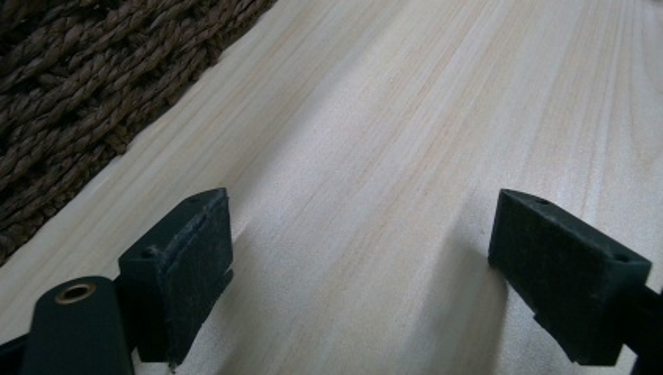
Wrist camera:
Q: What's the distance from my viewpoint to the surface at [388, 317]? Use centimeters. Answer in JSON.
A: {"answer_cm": 9.6}
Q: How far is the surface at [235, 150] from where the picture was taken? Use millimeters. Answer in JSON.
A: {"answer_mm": 122}
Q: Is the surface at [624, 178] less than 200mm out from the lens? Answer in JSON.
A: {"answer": true}
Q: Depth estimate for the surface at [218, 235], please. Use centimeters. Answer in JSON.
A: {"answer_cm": 8.1}
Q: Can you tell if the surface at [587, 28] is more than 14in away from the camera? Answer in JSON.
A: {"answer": false}
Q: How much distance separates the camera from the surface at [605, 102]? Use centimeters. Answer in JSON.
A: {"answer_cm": 13.3}
